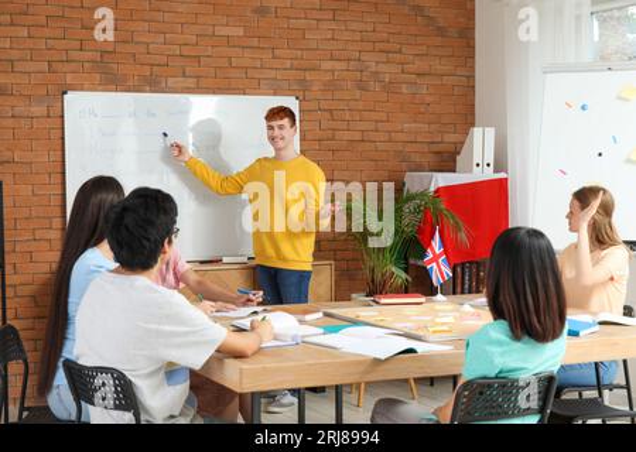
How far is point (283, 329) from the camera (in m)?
3.498
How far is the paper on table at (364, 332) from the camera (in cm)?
351.4
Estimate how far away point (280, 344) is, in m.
3.281
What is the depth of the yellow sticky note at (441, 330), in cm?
351.7
